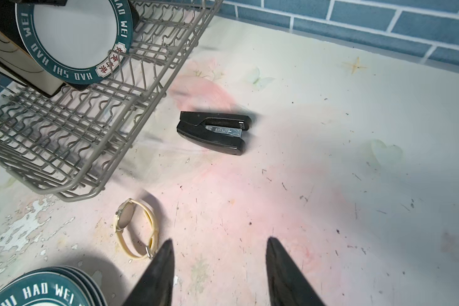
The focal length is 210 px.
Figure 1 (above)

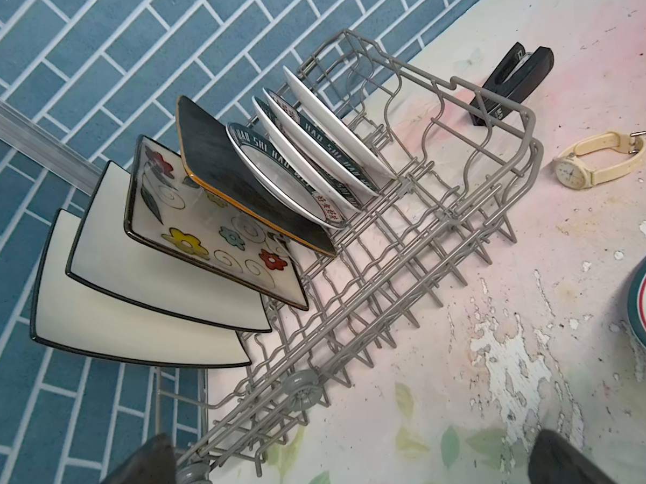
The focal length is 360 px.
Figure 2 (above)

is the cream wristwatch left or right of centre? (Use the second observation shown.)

right

